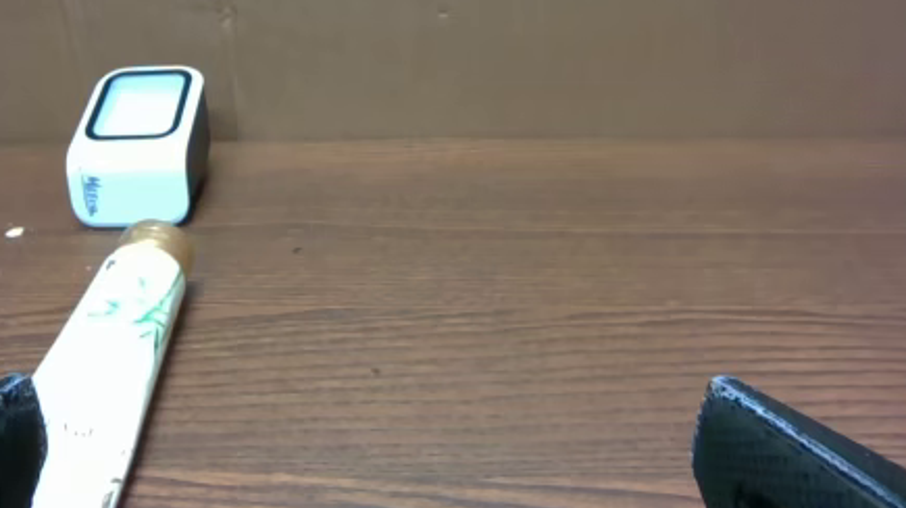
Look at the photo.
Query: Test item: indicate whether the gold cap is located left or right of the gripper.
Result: left
